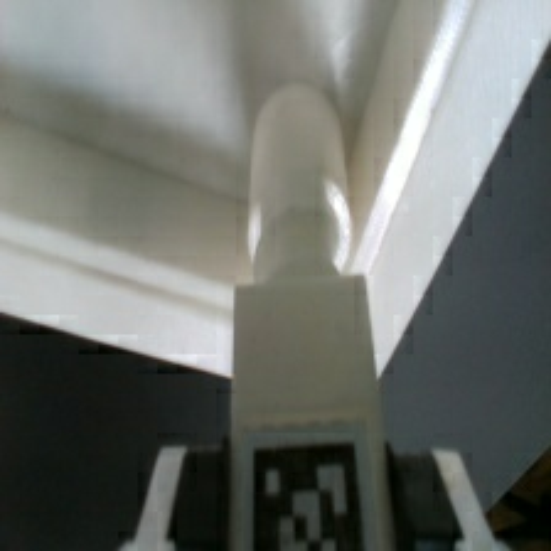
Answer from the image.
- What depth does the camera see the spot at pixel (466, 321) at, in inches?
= 7
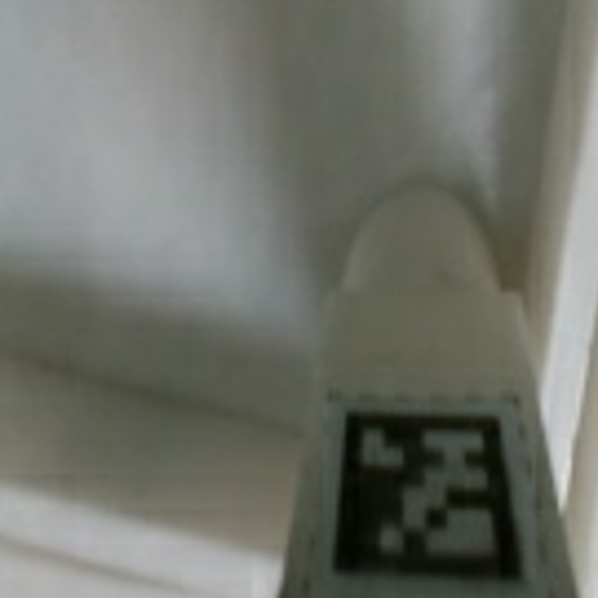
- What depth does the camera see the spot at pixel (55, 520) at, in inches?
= 5
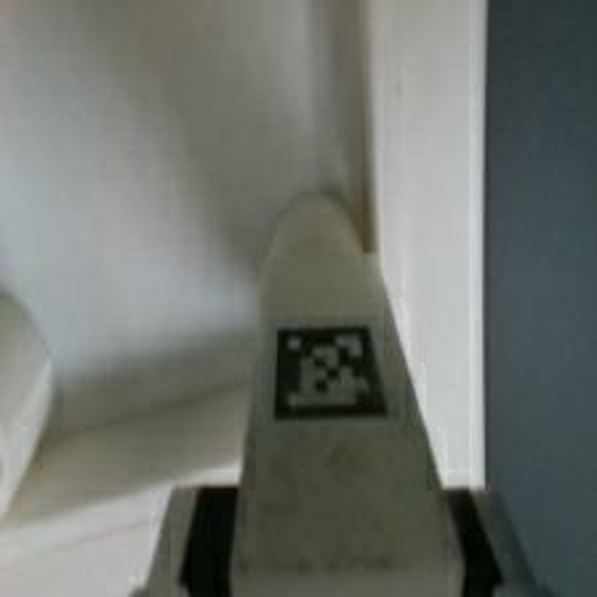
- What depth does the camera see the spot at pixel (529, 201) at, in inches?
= 5
